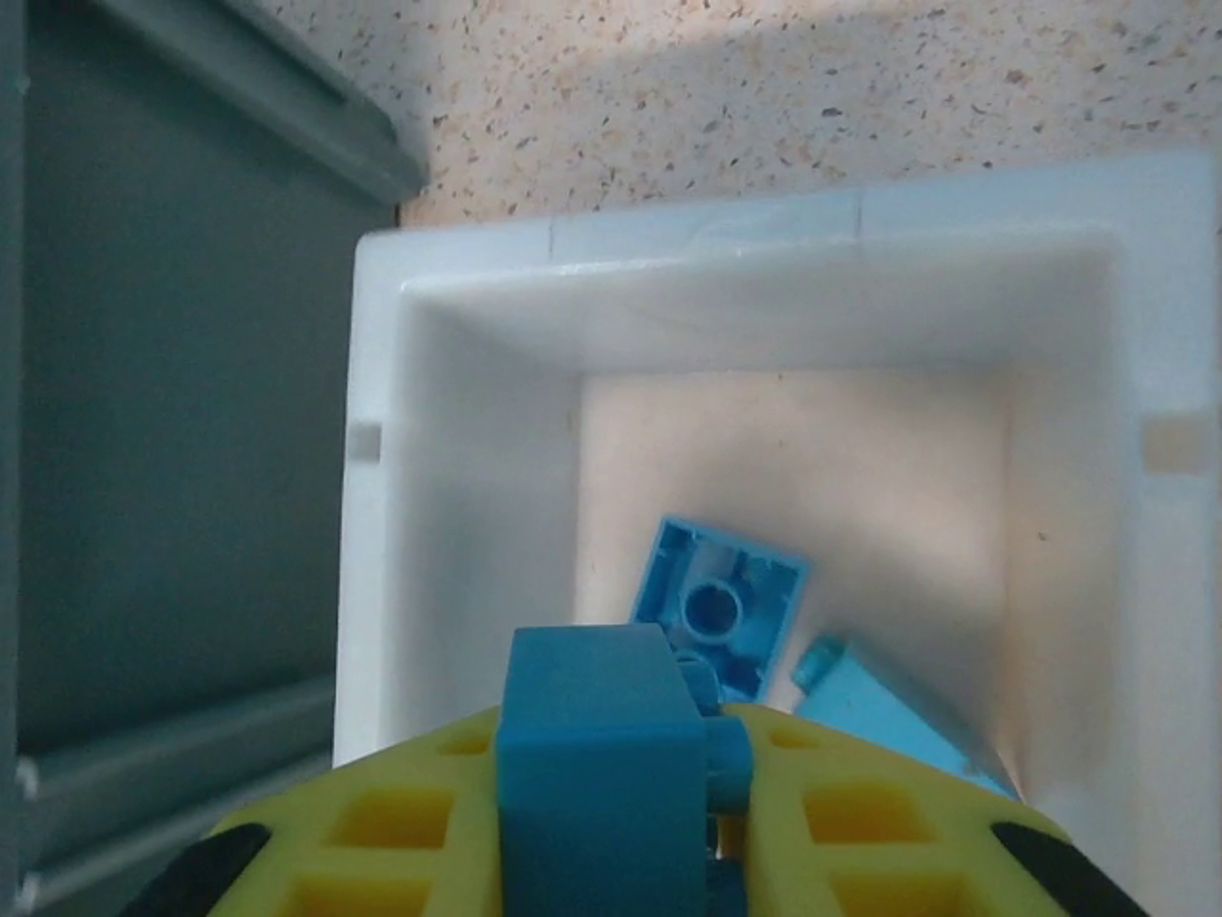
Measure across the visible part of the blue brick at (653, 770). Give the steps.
Actual size ≈ 2.4 cm
Edge pixels: (497, 770), (749, 770)
Apparent size = 749 - 497 = 252 px
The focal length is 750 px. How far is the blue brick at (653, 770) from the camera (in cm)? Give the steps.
Distance from the camera = focal length * actual size / apparent size = 750 * 2.4 / 252 = 7.1 cm
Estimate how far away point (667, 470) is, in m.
0.18
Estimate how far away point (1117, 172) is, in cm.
8.8
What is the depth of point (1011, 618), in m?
0.15
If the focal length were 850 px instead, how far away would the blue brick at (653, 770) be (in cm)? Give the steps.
Distance from the camera = focal length * actual size / apparent size = 850 * 2.4 / 252 = 8.1 cm
